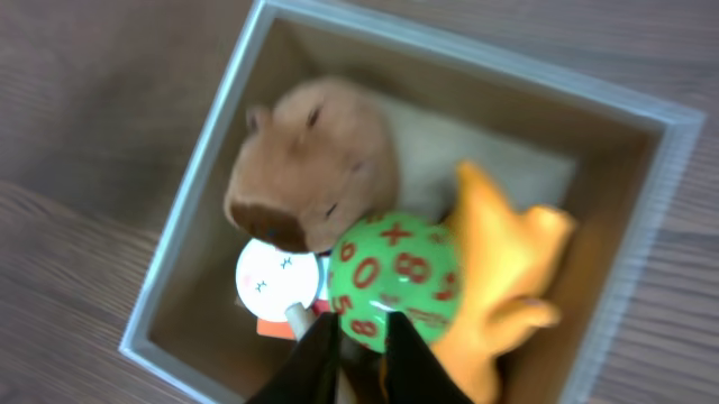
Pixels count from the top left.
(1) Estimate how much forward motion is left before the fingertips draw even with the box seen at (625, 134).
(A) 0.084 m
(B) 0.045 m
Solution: A
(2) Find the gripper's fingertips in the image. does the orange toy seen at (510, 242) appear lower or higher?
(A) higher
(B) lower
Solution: A
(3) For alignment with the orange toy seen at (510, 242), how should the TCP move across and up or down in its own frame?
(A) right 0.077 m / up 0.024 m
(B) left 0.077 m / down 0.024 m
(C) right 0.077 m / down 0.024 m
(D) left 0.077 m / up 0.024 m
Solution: C
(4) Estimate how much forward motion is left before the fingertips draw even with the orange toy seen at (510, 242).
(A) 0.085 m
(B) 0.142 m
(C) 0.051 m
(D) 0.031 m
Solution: A
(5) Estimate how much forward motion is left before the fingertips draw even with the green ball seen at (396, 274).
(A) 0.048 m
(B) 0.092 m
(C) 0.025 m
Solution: A
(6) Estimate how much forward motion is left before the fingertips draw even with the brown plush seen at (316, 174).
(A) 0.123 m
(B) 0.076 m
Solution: B
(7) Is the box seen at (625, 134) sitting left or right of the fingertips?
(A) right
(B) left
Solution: A
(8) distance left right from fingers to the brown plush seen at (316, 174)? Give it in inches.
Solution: Left 0.7 in.
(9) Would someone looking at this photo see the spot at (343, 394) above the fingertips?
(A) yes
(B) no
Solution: B
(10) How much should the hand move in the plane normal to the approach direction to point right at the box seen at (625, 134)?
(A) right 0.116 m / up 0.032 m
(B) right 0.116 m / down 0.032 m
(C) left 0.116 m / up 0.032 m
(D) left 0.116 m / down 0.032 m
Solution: A
